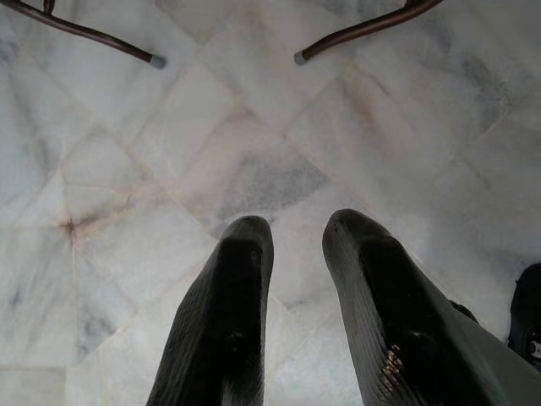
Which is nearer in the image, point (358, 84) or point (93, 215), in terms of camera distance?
point (358, 84)

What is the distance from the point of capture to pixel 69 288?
31.42 inches

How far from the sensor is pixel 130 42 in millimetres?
841

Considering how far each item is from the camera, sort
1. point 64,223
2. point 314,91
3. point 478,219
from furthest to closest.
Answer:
point 64,223
point 314,91
point 478,219

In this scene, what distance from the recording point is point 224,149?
2.455 ft

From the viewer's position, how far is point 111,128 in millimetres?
823

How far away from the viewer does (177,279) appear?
29.29 inches

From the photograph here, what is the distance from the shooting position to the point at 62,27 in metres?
0.730

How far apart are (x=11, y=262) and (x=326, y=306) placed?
77.0 centimetres

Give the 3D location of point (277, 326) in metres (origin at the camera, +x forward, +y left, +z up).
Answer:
(0.684, -0.008, -0.245)

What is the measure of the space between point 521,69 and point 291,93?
0.445 meters

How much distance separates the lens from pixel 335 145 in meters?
0.701

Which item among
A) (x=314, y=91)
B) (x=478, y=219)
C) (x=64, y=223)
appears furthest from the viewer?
(x=64, y=223)

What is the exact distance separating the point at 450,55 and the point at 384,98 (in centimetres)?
15.4

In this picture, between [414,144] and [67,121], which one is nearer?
[414,144]

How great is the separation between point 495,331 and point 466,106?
42.3 cm

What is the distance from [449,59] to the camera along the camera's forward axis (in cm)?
68.0

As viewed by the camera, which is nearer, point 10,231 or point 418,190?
point 418,190

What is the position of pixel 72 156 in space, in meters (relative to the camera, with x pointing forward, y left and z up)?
(0.836, 0.494, 0.115)

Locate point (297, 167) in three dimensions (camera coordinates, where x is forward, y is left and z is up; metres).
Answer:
(0.711, -0.048, 0.074)

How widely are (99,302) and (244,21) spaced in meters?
0.726

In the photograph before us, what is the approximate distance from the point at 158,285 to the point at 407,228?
0.535 meters

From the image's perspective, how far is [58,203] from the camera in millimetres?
828
